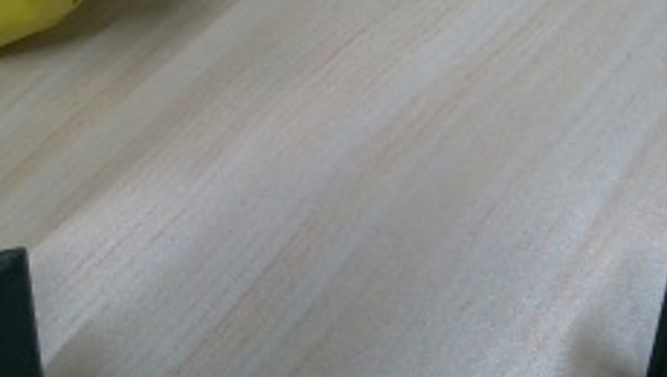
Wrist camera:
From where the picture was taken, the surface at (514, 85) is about 13 cm away.
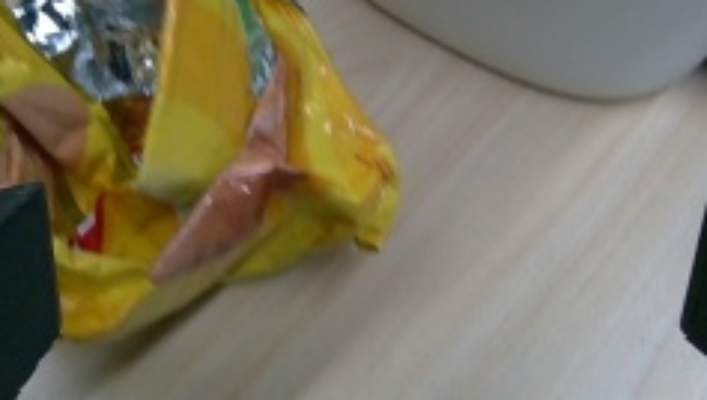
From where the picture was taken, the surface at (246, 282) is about 20 cm away.
